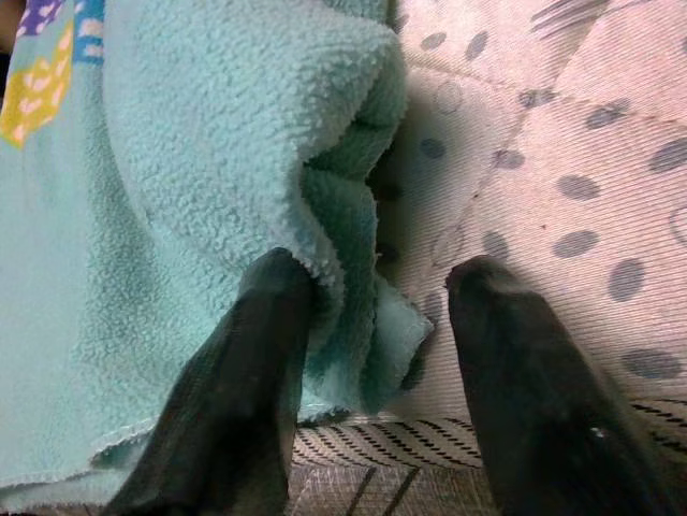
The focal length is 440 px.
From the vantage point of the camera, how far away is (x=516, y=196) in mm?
98

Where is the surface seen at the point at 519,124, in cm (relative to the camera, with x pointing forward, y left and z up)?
(10.1, -4.1, 3.0)

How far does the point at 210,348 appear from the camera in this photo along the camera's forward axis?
6.7 centimetres

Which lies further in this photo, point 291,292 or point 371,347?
point 371,347

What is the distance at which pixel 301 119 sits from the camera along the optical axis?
0.256 feet

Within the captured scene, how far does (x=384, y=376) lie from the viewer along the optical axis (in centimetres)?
10.7

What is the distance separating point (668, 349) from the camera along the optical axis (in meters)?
0.075

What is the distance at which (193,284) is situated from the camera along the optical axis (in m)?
0.118

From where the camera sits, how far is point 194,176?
9.8 centimetres

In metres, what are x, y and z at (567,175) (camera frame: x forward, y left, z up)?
(0.093, -0.048, 0.017)

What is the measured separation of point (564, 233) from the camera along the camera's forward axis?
3.55 inches

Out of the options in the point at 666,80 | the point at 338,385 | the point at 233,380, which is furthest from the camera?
the point at 338,385

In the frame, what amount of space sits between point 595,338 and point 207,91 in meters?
0.091

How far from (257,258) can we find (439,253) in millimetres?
43

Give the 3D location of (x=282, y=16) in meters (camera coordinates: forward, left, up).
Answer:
(0.086, 0.012, 0.047)

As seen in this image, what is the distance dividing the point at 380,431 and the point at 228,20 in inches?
3.85

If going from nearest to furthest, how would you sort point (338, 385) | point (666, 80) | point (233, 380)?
1. point (233, 380)
2. point (666, 80)
3. point (338, 385)

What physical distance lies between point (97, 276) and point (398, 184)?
0.318 feet

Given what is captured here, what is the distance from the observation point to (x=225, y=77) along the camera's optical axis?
8.6 centimetres

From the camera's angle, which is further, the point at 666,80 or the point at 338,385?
the point at 338,385

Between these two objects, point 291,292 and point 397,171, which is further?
point 397,171

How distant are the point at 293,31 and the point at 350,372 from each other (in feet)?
0.255

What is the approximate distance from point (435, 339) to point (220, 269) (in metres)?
0.057
